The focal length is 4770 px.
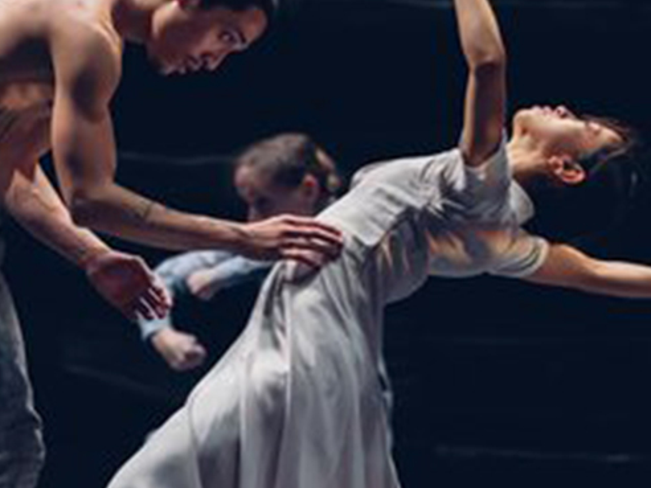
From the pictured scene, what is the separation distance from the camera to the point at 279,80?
13.6 metres

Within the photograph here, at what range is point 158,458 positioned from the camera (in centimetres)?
794

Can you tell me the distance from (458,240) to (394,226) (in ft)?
0.49

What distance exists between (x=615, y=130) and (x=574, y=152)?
0.09 metres

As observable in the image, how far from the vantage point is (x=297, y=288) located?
8211mm

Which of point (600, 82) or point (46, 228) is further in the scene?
point (600, 82)

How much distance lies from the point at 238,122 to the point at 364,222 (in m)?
5.27

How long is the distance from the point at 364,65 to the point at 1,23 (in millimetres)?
5828

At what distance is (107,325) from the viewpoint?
528 inches

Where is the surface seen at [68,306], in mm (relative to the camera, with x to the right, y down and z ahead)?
(-724, 175, 13408)

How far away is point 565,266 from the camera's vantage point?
852 centimetres

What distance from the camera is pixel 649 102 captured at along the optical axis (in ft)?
45.8

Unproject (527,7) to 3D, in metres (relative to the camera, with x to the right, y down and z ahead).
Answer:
(0.58, -0.68, 13.73)

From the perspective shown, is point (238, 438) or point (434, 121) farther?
point (434, 121)

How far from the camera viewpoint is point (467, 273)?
8600 millimetres

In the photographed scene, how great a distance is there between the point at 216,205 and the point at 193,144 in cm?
20

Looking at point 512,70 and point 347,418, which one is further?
point 512,70

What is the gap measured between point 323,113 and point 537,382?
3.39 feet

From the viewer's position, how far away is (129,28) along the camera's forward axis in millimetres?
7943

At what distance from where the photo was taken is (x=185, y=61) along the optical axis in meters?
7.98

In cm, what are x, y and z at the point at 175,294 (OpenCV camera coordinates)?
(-37, 12, 1182)
